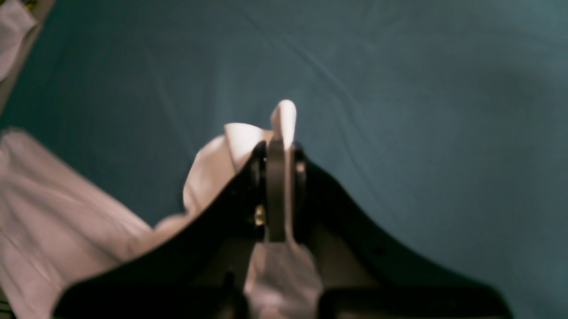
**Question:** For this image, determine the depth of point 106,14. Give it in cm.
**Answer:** 31.1

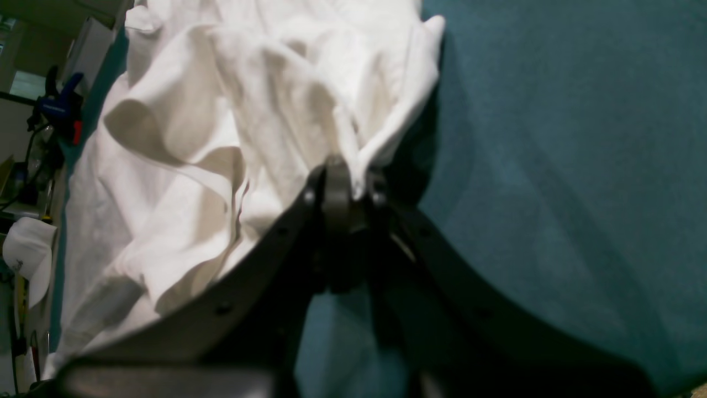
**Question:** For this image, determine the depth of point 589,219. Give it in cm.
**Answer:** 8.6

